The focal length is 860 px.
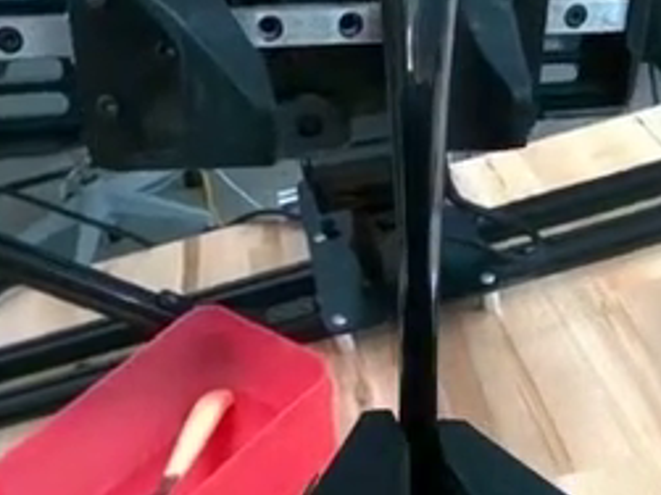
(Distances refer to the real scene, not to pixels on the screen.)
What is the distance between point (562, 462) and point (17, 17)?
379mm

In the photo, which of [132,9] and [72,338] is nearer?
[132,9]

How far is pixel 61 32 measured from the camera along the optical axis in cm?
21.0

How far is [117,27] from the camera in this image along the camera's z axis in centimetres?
19.7

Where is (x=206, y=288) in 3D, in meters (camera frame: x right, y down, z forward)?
(-0.100, 0.034, 0.701)

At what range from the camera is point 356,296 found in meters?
0.607

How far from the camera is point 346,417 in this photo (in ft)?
1.798

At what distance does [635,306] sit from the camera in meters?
0.566

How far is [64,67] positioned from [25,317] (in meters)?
0.540

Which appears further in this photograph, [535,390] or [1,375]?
[1,375]

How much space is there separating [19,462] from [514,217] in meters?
0.387

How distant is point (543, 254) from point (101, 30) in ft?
1.544

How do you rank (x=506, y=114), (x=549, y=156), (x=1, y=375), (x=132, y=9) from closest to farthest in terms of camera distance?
(x=506, y=114), (x=132, y=9), (x=1, y=375), (x=549, y=156)

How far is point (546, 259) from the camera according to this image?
61.2 centimetres

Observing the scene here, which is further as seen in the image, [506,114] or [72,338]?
[72,338]

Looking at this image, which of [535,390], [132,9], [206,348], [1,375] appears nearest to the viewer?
[132,9]

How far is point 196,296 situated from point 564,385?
0.986 ft

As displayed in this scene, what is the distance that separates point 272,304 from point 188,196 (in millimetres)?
1907

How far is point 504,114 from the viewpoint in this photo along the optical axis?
16.2 centimetres

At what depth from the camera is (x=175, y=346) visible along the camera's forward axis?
56.5 cm

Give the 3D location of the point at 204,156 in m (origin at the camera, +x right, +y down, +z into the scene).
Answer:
(-0.027, -0.019, 0.184)

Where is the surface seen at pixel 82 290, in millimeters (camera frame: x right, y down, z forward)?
(-165, 30, 574)

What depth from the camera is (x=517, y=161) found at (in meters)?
0.732
